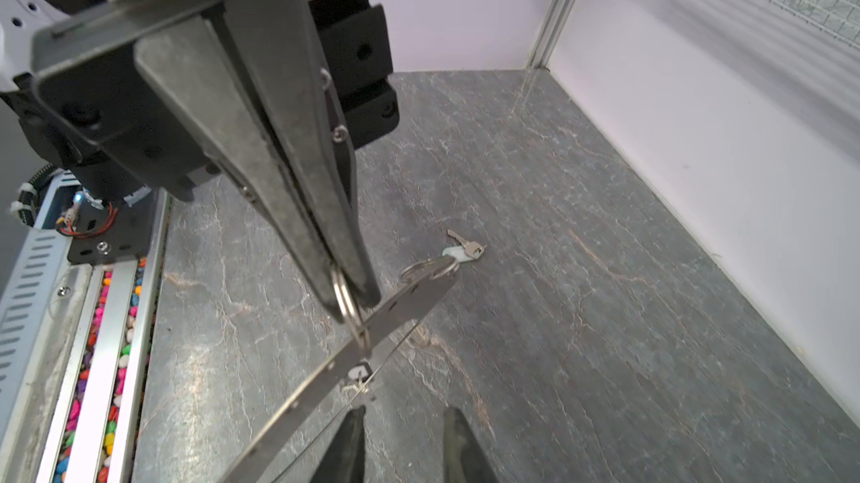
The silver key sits 432 mm from the camera.
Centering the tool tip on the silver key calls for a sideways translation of 94 mm to the right.
